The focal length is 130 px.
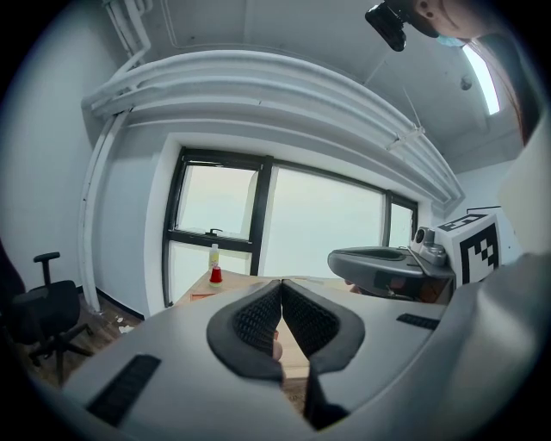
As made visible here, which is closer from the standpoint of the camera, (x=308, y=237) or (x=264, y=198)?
(x=264, y=198)

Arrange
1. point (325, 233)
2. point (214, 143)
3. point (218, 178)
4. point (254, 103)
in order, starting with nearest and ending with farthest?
1. point (254, 103)
2. point (214, 143)
3. point (218, 178)
4. point (325, 233)

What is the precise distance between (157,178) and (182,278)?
3.229 feet

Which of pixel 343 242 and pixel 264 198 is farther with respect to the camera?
pixel 343 242

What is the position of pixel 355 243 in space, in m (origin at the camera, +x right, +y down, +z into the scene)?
(0.926, 0.284, 1.390)

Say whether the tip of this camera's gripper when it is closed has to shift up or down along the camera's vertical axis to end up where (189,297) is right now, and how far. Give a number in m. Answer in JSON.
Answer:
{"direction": "down", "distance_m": 0.302}

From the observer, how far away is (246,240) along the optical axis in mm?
1185

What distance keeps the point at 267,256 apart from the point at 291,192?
678 millimetres

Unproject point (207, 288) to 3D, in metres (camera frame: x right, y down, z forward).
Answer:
(-0.362, 0.363, 0.583)

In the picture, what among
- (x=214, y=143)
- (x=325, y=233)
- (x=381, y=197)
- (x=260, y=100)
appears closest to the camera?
(x=260, y=100)

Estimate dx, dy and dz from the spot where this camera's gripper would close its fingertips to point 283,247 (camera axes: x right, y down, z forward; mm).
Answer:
(61, 225, 1148)

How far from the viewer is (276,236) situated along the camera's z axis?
125.5 centimetres

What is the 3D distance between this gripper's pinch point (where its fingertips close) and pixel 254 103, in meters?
1.153

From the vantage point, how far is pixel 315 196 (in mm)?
1330

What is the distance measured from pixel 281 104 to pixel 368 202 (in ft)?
4.832

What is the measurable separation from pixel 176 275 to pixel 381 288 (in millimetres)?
1589

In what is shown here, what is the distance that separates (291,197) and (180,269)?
1.352 m

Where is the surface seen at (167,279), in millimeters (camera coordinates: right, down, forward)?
(-1109, 613, 1023)

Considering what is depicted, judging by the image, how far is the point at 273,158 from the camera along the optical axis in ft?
3.963

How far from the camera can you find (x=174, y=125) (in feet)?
2.691

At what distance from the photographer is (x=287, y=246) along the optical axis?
1264 mm

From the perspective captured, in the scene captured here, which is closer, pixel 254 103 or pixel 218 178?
pixel 254 103

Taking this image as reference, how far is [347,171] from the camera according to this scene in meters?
1.238

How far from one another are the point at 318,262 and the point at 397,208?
146.1 cm

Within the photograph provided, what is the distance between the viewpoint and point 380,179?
1.202 metres

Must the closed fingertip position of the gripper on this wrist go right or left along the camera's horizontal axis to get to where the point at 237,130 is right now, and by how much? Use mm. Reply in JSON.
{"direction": "left", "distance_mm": 326}

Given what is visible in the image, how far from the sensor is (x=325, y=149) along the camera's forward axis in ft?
3.346
